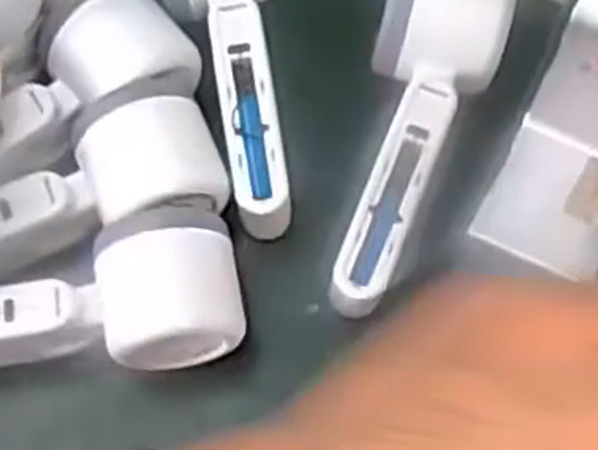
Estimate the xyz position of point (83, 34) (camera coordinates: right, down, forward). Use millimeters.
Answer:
(-93, -81, 435)

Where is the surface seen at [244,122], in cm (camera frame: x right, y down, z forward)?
(-2.4, -4.3, 43.5)

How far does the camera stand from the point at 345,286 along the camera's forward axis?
1.340 ft

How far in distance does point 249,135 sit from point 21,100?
9.8 cm

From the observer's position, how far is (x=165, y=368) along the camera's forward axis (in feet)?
1.351

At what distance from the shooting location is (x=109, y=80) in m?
0.434

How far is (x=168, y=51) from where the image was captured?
0.447 m

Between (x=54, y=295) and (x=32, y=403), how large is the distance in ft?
0.222

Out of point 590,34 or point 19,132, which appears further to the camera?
point 19,132

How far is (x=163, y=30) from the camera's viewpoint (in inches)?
17.65

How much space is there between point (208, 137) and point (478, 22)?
125mm

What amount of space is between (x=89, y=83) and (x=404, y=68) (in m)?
0.137

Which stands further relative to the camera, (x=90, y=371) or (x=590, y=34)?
(x=90, y=371)

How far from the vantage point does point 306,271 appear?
449 mm

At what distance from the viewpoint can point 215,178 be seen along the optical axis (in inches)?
17.08

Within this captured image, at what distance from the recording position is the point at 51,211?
1.353 feet

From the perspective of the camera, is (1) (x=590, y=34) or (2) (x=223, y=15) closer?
(1) (x=590, y=34)

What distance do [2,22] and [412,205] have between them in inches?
7.50

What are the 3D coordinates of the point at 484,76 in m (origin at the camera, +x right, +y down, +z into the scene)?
(0.080, -0.063, 0.447)

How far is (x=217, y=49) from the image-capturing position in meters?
0.443

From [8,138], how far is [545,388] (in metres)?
0.274
